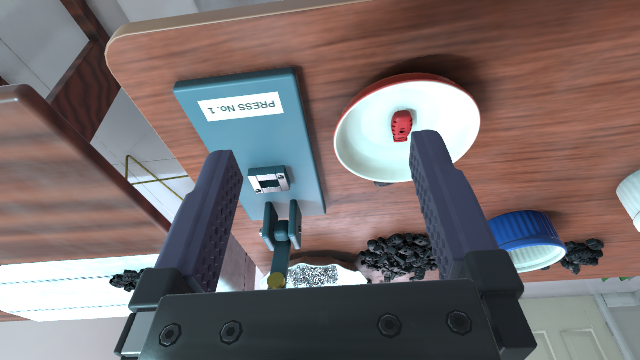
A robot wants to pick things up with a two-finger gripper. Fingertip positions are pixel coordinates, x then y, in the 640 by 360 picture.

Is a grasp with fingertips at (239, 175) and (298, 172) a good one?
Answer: Yes

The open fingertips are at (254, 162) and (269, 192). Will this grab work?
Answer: No

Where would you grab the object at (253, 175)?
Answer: [[238, 185], [304, 168]]

